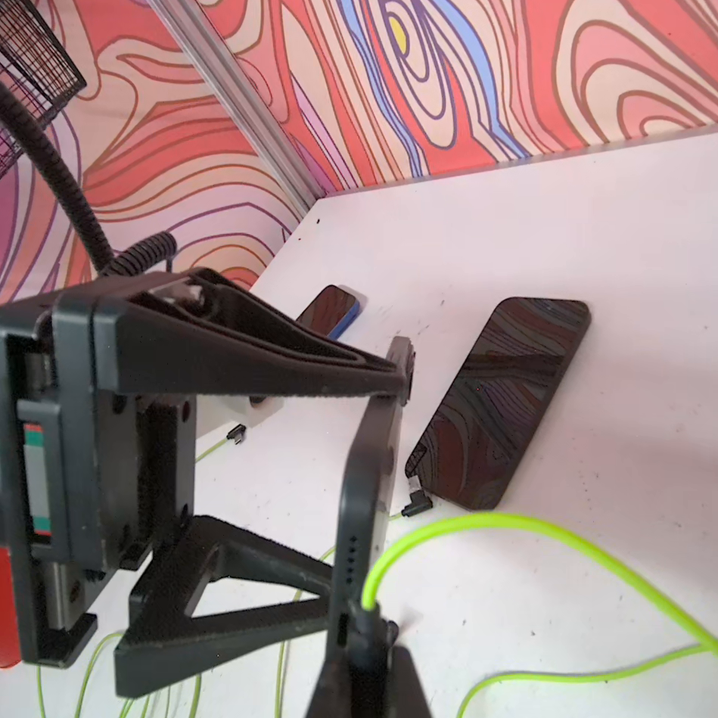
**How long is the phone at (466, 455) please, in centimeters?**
15.1 cm

